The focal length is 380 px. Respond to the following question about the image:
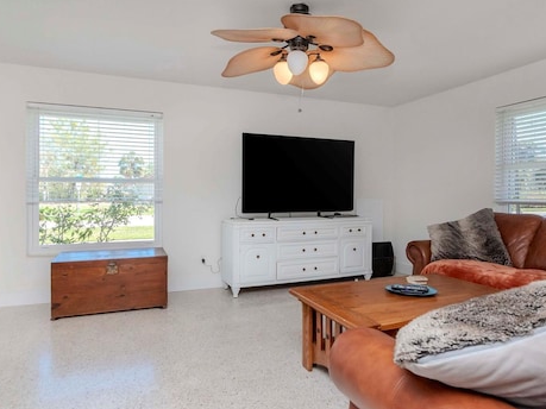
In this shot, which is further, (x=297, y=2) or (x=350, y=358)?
(x=297, y=2)

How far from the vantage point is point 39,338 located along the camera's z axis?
2768mm

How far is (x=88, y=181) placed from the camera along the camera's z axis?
3.83m

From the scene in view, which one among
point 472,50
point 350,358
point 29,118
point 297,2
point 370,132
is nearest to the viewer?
point 350,358

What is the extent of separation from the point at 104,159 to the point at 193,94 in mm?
1160

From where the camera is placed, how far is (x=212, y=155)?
4.24 meters

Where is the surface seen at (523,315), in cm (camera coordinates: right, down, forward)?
(51, 23, 74)

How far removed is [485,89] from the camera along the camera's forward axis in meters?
3.80

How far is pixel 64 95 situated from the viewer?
371cm

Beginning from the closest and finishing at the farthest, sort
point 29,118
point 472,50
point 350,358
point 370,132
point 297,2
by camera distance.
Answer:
point 350,358
point 297,2
point 472,50
point 29,118
point 370,132

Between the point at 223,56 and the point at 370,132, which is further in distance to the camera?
the point at 370,132

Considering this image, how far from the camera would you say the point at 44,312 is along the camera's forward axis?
338 centimetres

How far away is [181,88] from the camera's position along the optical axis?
4.09 metres

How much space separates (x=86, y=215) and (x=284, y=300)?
2161 mm

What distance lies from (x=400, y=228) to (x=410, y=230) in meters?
0.20

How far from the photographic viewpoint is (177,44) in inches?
118

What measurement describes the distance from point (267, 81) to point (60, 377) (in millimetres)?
3127

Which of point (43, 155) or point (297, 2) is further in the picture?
point (43, 155)

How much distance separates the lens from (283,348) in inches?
99.8

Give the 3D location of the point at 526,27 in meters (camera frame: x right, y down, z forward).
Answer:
(1.81, -1.26, 2.62)

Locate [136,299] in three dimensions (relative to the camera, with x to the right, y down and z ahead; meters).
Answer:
(-1.21, 0.84, 3.37)

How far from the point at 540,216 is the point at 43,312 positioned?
4436 millimetres

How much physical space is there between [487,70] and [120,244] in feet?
13.2
